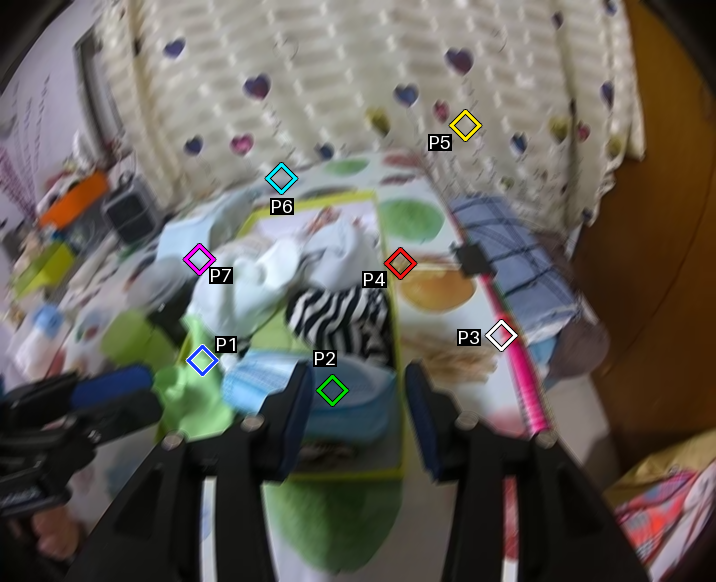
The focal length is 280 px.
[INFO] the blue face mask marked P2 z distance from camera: 0.12 m
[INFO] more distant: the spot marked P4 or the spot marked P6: The spot marked P6
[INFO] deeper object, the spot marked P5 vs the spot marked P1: The spot marked P5
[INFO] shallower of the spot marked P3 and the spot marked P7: The spot marked P3
